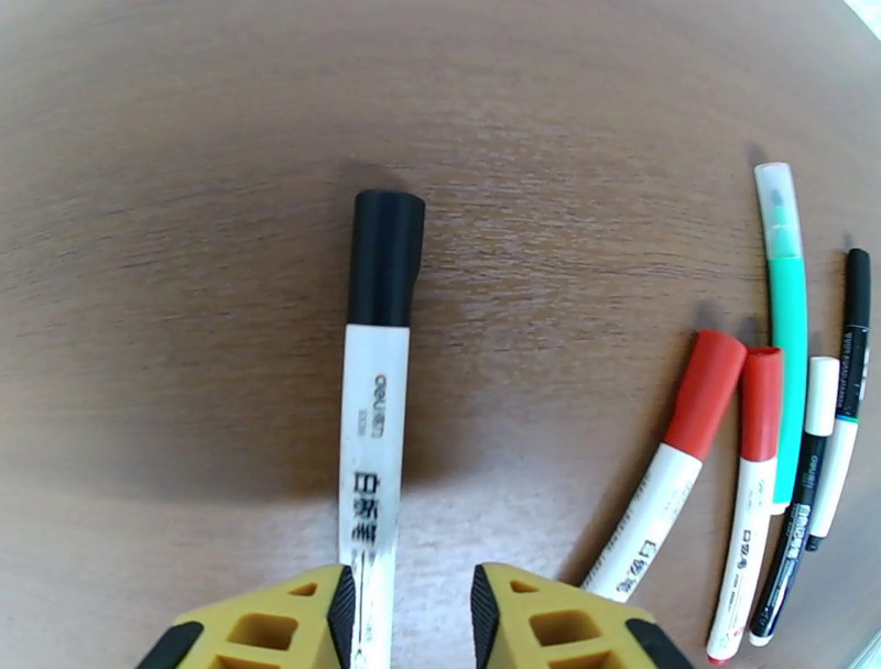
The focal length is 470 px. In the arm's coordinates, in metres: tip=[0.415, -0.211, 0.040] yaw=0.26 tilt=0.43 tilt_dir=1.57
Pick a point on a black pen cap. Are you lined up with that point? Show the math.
Black pen cap: at (390, 217)
Where the gripper would land: (411, 520)
Offset right in the picture ~ -0.007 m
Offset up in the picture ~ 0.077 m
Picture right, in the arm's axes = (cos(yaw), sin(yaw)) = (cos(0.26), sin(0.26)) = (0.966, 0.257)
Picture up, in the arm's axes = (-sin(yaw), cos(yaw)) = (-0.257, 0.966)
Move = offset right * picture right + offset up * picture up = -0.007 * (0.966, 0.257) + 0.077 * (-0.257, 0.966) = (-0.027, 0.073) m
New position = tip + move = (0.415, -0.211) + (-0.027, 0.073) = (0.388, -0.138) m
Distance to move = sqrt((-0.027)**2 + 0.073**2) = 0.078 m
Lined up (within 0.02 m)? 0.078 >= 0.02, so no
